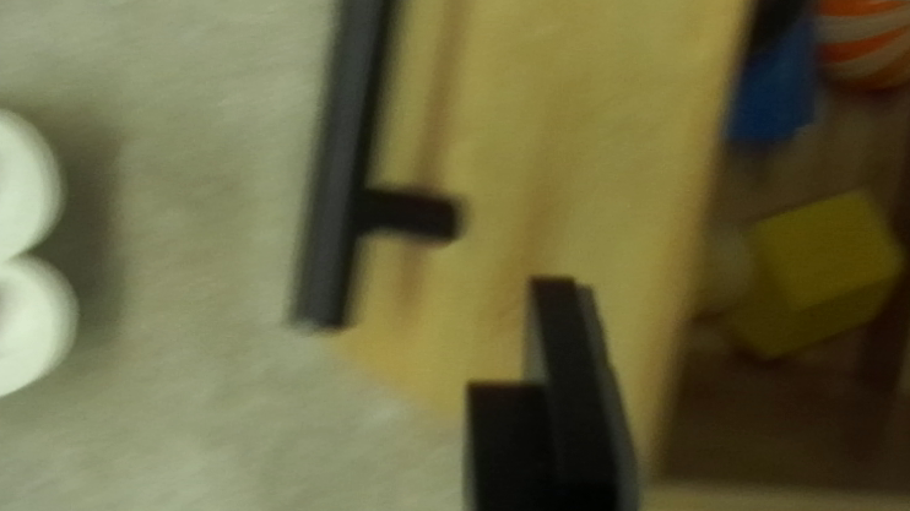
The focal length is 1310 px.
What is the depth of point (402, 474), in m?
0.379
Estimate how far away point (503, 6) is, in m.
0.261
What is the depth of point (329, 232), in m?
0.257
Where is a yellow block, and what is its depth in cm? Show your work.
Location: (825, 246)
Edge pixels: (740, 301), (894, 240)
Size in the image = sqrt((894 - 740)**2 + (301 - 240)**2) = 166 px
Physical size ~ 4.9 cm
Distance from the camera = focal length * physical size / size in the image = 1310 * 4.9 / 166 = 38.7 cm
